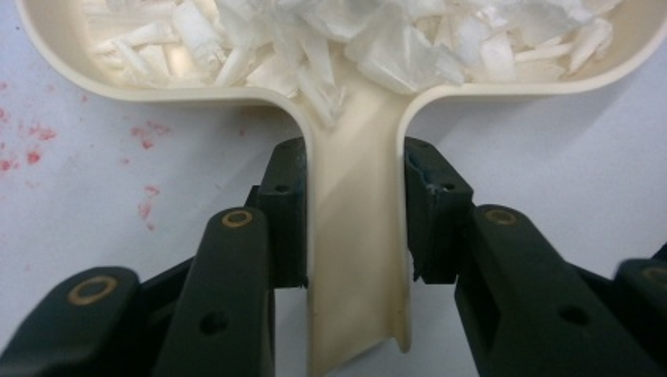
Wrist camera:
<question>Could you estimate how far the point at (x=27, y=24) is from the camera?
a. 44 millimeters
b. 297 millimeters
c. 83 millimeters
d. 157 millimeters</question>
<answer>c</answer>
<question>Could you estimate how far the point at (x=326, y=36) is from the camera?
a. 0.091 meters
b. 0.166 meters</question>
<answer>a</answer>
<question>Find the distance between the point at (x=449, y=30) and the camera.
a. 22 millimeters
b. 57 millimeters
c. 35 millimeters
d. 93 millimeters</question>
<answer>d</answer>
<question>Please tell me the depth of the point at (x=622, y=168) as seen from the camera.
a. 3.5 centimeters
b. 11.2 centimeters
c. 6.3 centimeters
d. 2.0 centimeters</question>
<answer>b</answer>
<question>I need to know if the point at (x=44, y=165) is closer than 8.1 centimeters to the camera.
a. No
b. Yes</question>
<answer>a</answer>
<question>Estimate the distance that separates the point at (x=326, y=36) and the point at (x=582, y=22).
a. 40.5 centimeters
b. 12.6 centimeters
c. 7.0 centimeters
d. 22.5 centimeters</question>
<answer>c</answer>
